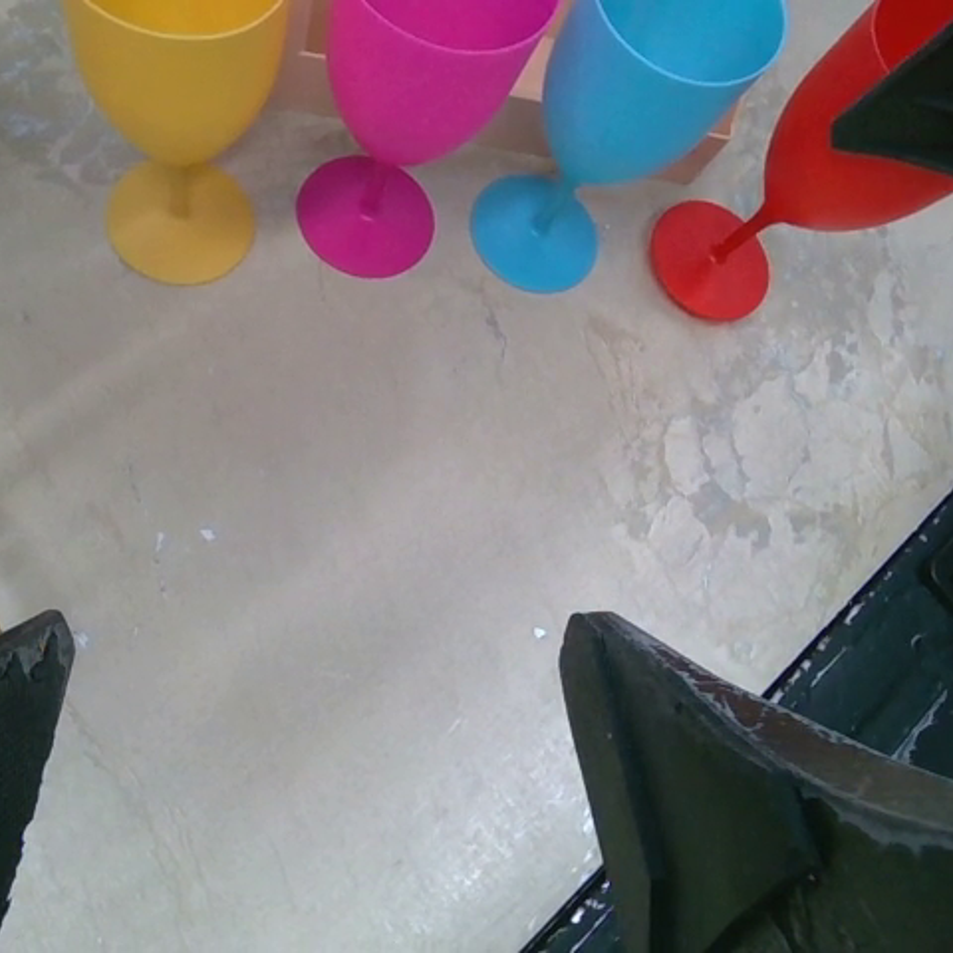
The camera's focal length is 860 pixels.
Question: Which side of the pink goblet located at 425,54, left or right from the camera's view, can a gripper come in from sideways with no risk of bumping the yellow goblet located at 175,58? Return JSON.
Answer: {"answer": "right"}

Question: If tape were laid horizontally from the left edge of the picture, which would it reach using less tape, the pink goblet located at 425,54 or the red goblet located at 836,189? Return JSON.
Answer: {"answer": "the pink goblet"}

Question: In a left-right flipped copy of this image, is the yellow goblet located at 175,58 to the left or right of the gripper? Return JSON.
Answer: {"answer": "right"}

